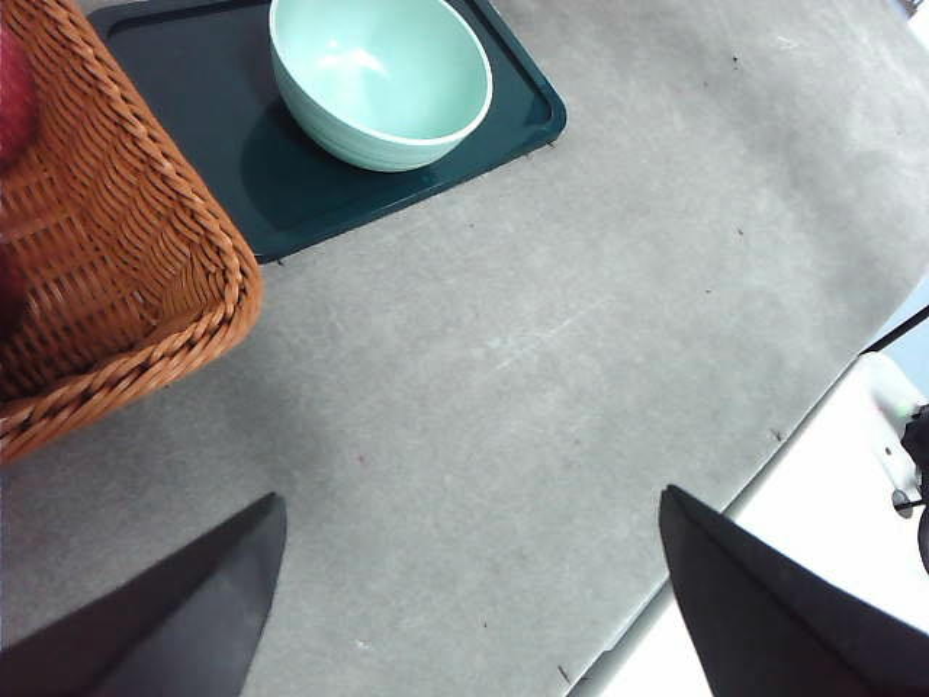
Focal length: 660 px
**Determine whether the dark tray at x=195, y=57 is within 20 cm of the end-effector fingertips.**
No.

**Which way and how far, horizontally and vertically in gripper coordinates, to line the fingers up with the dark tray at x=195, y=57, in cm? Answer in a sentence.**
To center the dark tray at x=195, y=57 on the tool axis, the gripper moves 15.6 cm to the left and 9.4 cm up.

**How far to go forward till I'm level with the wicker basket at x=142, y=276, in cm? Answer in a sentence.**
Moving straight along its axis, the tool tip reaches the level of the wicker basket at x=142, y=276 after 18.1 cm.

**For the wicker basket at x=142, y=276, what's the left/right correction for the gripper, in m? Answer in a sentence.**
Centering the tool tip on the wicker basket at x=142, y=276 calls for a sideways translation of 0.148 m to the left.

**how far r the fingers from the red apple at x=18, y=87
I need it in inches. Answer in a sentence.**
From the fingertips, the distance to the red apple at x=18, y=87 comes to 10.1 in.

